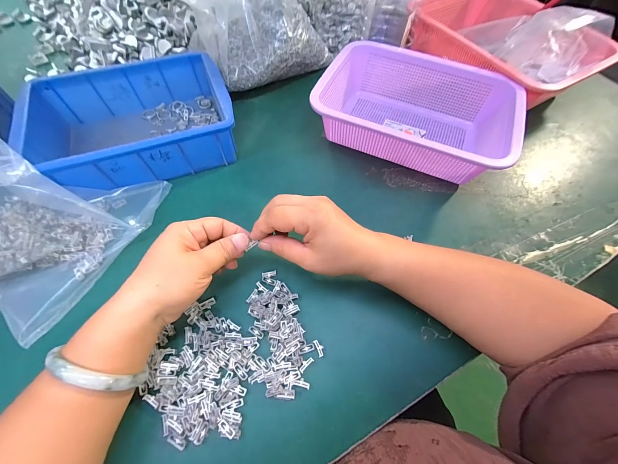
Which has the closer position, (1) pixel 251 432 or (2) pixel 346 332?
(1) pixel 251 432

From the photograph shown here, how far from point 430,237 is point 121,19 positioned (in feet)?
2.103

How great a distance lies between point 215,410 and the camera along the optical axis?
230 mm

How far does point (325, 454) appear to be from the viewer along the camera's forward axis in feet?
0.739

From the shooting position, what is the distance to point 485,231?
335 mm

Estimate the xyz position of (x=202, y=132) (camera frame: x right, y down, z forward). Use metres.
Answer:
(-0.128, -0.120, 0.312)

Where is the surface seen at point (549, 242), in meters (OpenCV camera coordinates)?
(0.302, 0.013, 0.326)

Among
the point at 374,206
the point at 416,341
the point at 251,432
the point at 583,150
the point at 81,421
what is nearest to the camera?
the point at 81,421

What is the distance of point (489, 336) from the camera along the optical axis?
0.749 ft

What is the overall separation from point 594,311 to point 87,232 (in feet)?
1.666

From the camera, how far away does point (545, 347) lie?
8.38 inches

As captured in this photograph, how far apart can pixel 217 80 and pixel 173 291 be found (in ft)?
0.990

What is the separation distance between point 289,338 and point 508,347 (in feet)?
0.635

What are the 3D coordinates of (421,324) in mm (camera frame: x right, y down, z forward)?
(120, 99, 277)

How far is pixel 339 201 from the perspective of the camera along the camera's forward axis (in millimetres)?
359

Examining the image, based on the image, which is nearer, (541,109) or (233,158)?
(233,158)

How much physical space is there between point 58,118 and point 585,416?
2.139 ft

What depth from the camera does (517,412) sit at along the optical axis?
0.218 metres

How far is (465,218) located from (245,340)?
31.0 cm

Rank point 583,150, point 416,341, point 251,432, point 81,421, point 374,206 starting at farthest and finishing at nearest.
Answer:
point 583,150 > point 374,206 > point 416,341 > point 251,432 > point 81,421

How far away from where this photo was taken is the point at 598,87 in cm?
45.5

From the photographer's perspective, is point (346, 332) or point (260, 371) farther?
point (346, 332)

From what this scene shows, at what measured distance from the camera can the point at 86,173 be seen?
30.2 cm
